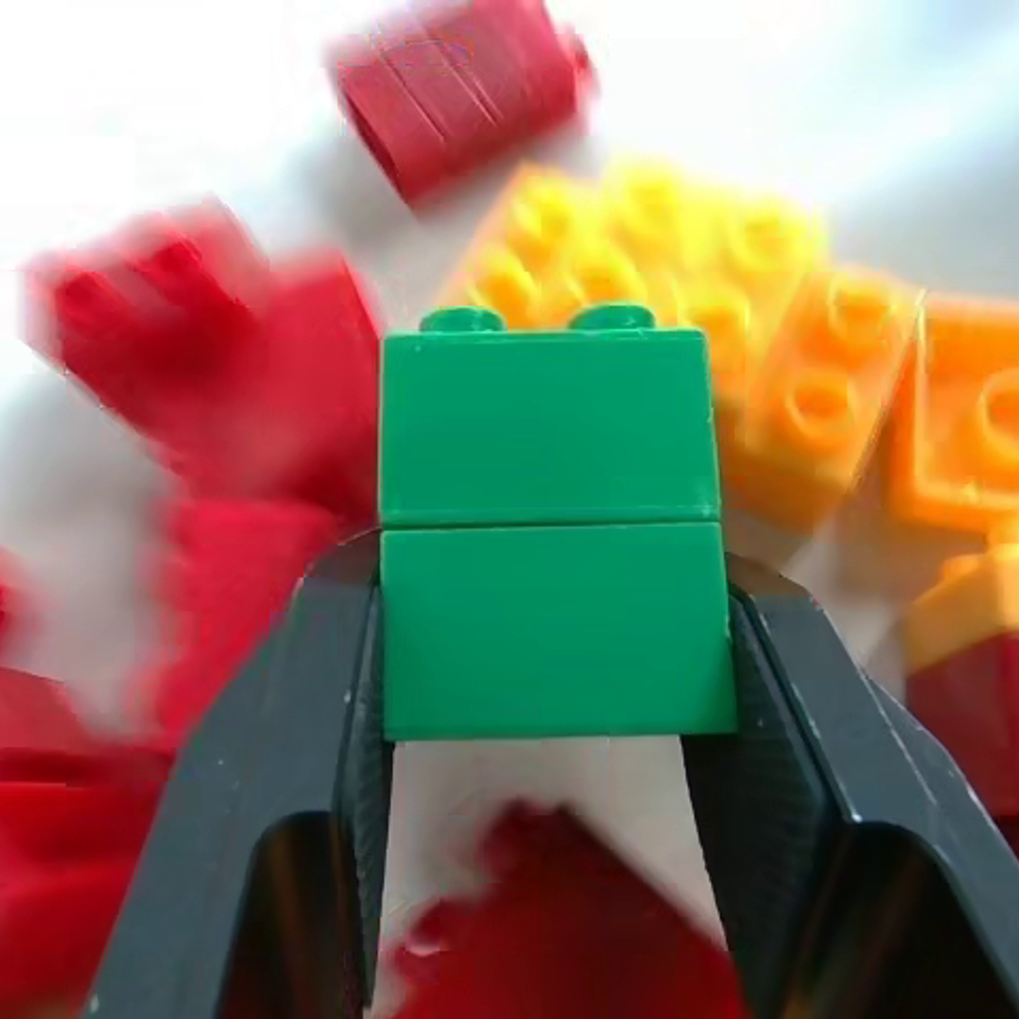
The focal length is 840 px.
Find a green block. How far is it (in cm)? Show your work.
Position in the image: (523, 631)
Edges: (554, 528), (560, 736)
Size in pixels = √((560 − 554)² + (736 − 528)²) = 208 px
Physical size ≈ 1.9 cm
Distance from the camera = focal length × physical size / size in pixels = 840 × 1.9 / 208 = 7.7 cm
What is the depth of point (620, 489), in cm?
7.9
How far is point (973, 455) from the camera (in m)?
0.12
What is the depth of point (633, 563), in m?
0.08
